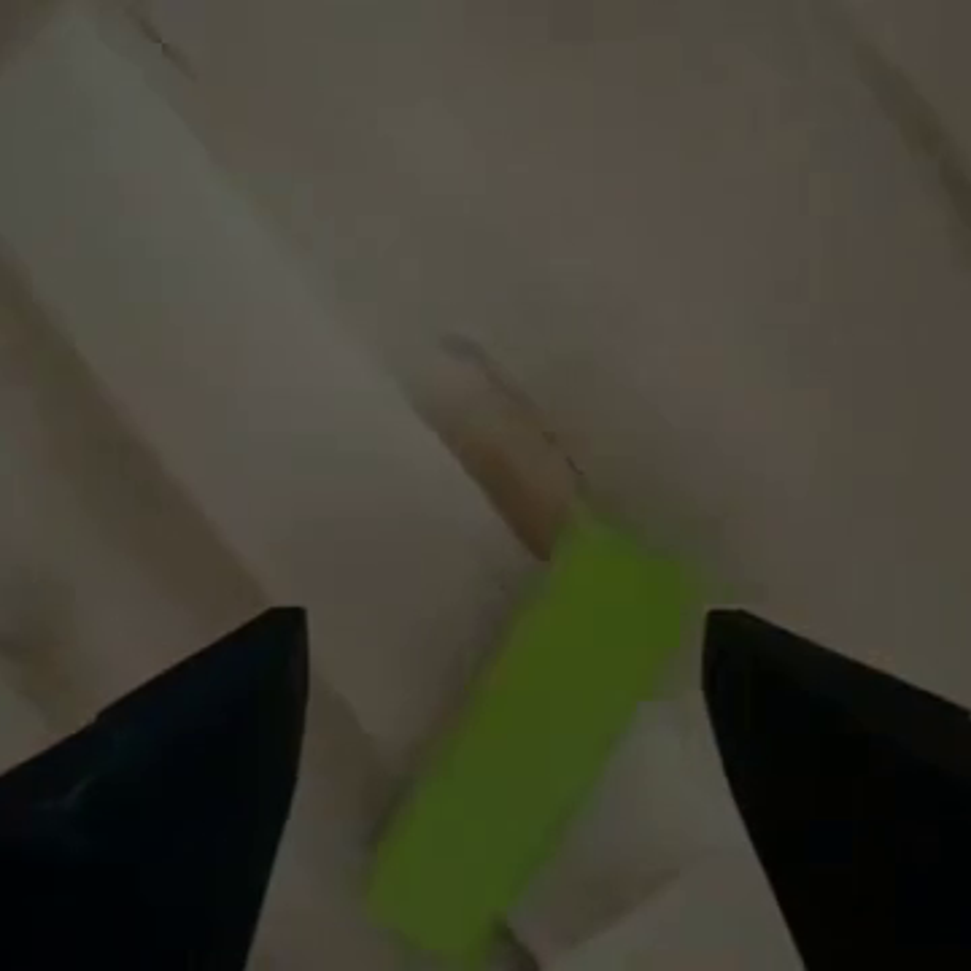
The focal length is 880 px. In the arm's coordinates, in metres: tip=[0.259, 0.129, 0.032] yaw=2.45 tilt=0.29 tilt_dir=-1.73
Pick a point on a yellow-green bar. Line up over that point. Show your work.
Yellow-green bar: at (535, 729)
Going straight down, the gripper lands at: (527, 570)
Gap right in the picture ≈ 0.002 m
Gap up in the picture ≈ -0.024 m
Picture right, in the arm's axes = (cos(yaw), sin(yaw)) = (cos(2.45), sin(2.45)) = (-0.770, 0.638)
Picture up, in the arm's axes = (-sin(yaw), cos(yaw)) = (-0.638, -0.770)
Move = gap right × picture right + gap up × picture up = 0.002 × (-0.770, 0.638) + (-0.024) × (-0.638, -0.770) = (0.014, 0.020) m
Goal = tip + move = (0.259, 0.129) + (0.014, 0.020) = (0.273, 0.149) m
Distance to move = √(0.014² + 0.020²) = 0.024 m
Lined up before moving (within 0.02 m)? 0.024 ≥ 0.02, so no
